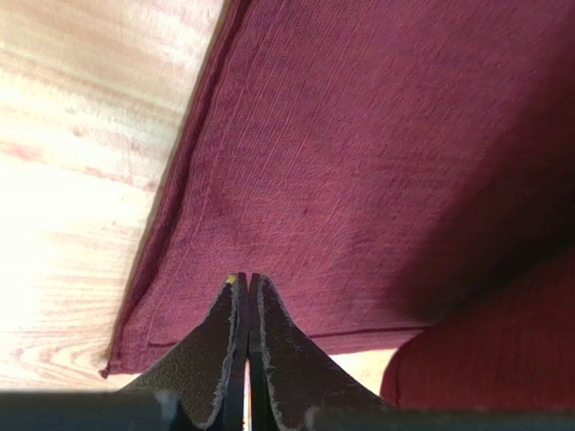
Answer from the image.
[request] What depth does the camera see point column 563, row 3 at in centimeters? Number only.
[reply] 18.4
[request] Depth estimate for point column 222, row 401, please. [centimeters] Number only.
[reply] 7.2
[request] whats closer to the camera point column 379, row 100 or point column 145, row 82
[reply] point column 145, row 82
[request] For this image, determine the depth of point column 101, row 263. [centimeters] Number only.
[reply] 18.0
